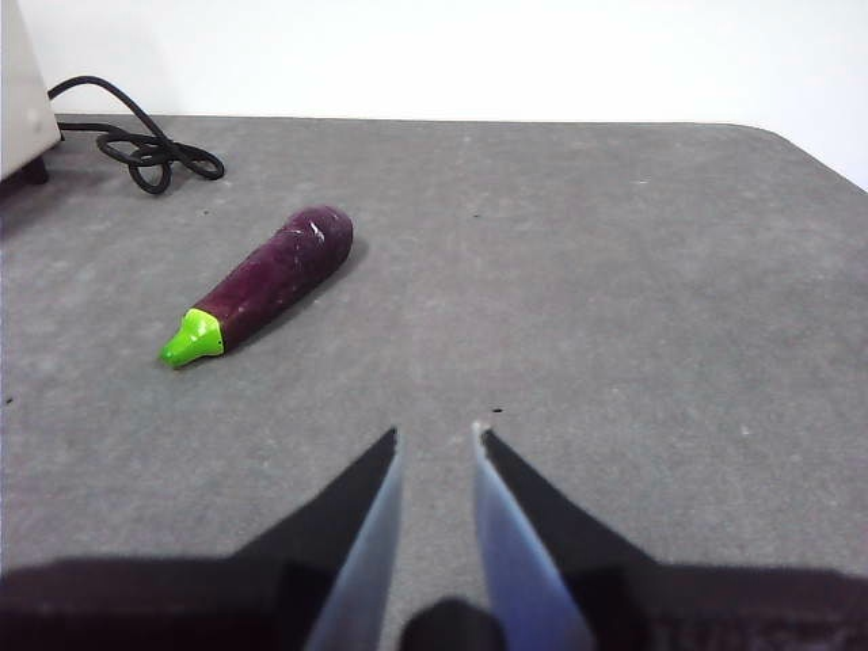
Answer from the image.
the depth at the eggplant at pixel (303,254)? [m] 0.382 metres or so.
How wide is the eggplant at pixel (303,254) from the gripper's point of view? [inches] Roughly 1.4 inches.
